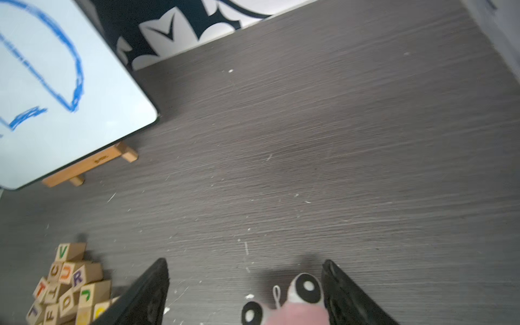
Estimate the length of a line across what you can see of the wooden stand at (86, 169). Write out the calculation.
Physical size ≈ 20.8 cm
Opposite edges: (48, 186), (132, 149)
Size in the image = sqrt((132 - 48)^2 + (186 - 149)^2) = 92 px
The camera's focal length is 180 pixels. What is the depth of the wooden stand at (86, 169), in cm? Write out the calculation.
Distance from the camera = focal length * physical size / size in the image = 180 * 20.8 / 92 = 40.7 cm
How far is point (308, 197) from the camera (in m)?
0.27
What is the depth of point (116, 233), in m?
0.36
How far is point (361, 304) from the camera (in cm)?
6.5
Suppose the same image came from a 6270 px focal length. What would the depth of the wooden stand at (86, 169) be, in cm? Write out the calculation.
Distance from the camera = focal length * physical size / size in the image = 6270 * 20.8 / 92 = 1417.6 cm
